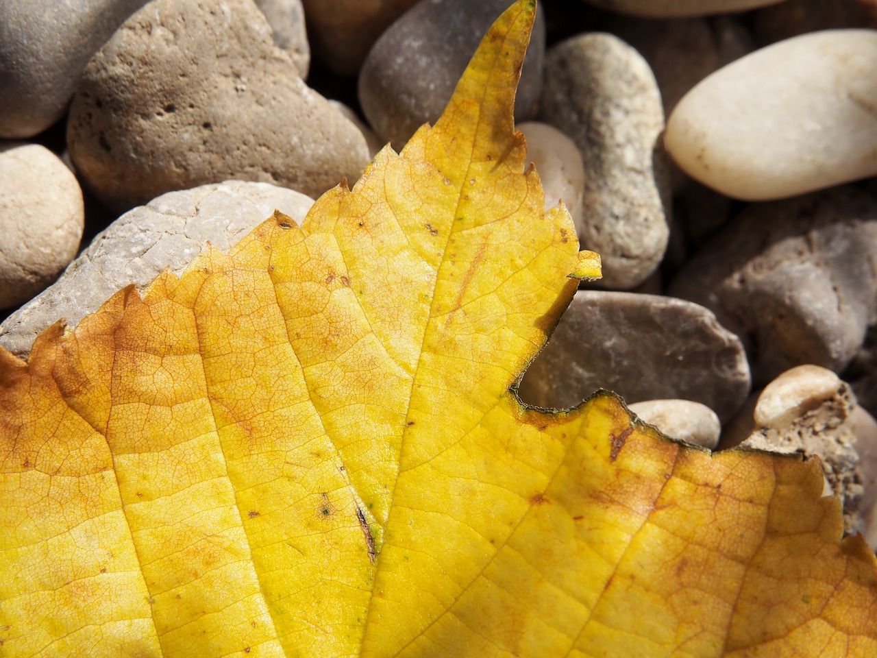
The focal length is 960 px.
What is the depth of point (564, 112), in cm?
11.6
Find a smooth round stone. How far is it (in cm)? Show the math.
Location: (613, 151)
Endpoints: (588, 35), (639, 282)
Span in pixels = √((639 − 588)² + (282 − 35)²) = 252 px
Physical span ≈ 3.0 cm
Distance from the camera = focal length × physical span / span in pixels = 960 × 3.0 / 252 = 11.4 cm
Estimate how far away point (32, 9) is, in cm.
9.1
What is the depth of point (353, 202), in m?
0.073
